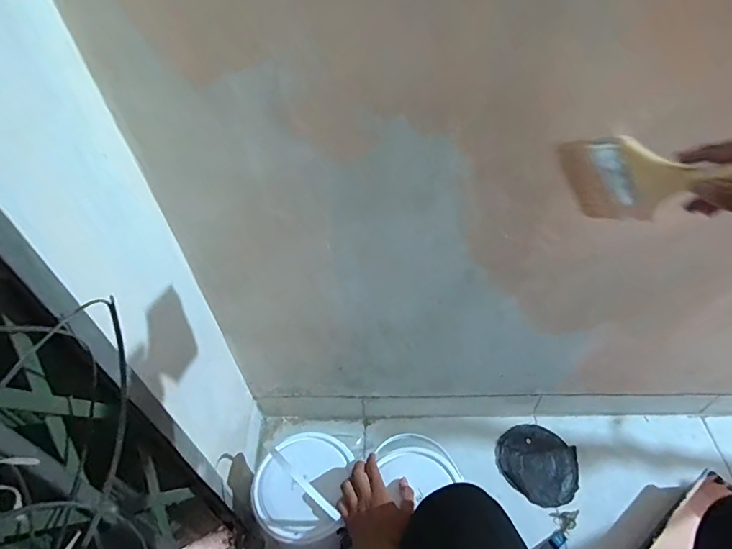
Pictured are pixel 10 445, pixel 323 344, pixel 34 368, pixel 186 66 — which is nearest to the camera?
pixel 10 445

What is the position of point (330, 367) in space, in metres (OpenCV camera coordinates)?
(-0.067, 0.186, 0.894)

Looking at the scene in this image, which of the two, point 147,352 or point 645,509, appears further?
point 645,509

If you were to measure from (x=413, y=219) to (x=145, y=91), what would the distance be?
354 millimetres

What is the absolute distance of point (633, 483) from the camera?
89.3 cm

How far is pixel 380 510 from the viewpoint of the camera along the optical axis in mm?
684

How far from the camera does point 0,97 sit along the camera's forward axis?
0.372m

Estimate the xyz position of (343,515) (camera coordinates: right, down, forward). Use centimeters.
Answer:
(-3.2, 37.9, 70.0)

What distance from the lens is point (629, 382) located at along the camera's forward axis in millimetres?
907

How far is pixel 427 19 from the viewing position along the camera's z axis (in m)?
0.449

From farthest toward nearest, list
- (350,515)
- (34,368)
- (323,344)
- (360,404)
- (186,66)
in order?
(360,404) → (323,344) → (350,515) → (186,66) → (34,368)

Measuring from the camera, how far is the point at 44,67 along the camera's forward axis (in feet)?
1.415

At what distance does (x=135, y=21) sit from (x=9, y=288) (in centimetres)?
27.8

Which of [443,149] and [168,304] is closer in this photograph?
[443,149]

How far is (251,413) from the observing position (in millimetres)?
976

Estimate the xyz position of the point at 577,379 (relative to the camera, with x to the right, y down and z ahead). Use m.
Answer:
(0.440, 0.218, 0.883)

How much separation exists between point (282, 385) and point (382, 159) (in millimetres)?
558

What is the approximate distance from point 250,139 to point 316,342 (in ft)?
1.365

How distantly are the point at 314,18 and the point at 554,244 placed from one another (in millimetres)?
425

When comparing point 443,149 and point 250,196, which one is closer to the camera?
point 443,149

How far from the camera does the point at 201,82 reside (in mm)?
503

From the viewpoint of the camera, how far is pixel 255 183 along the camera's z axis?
23.47 inches

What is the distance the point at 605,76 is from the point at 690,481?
34.41 inches
